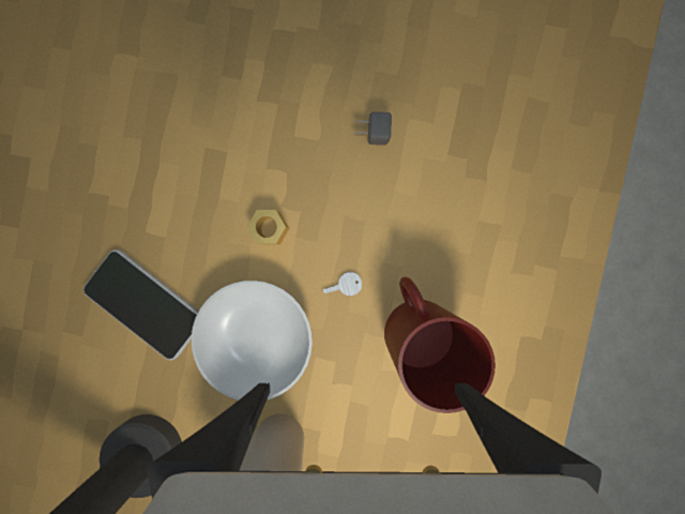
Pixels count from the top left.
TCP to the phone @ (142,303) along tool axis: 176 mm
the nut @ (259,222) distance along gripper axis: 188 mm
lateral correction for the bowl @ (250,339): left
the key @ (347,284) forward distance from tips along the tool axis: 184 mm
